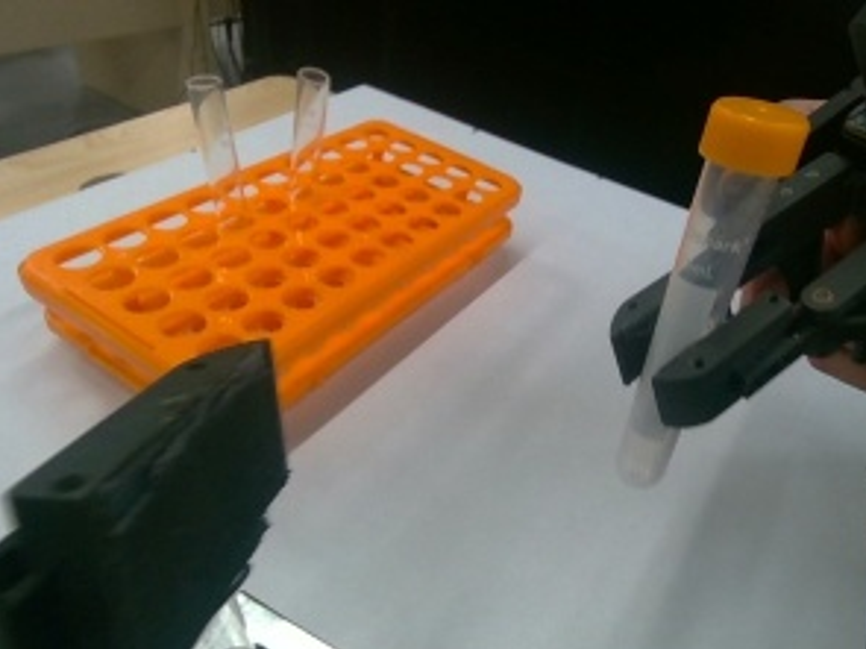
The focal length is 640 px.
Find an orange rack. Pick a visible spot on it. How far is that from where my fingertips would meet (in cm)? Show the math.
Where the fingertips would meet: pixel (579, 363), depth ≈ 11.2 cm
Orange rack: pixel (300, 265), depth ≈ 31.6 cm
Ahead = object depth - fingertip depth = 31.6 - 11.2 = 20.4 cm
Right of the fingertips ≈ -12.0 cm
Down from the fingertips ≈ -4.5 cm
Distance = √(ahead² + right² + down²) = √(20.4² + (-12.0)² + (-4.5)²) = 24.1 cm
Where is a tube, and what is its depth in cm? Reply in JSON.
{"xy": [752, 139], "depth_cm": 13.1}
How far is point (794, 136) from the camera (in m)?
0.131
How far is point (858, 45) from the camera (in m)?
0.168
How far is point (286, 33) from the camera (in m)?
1.364
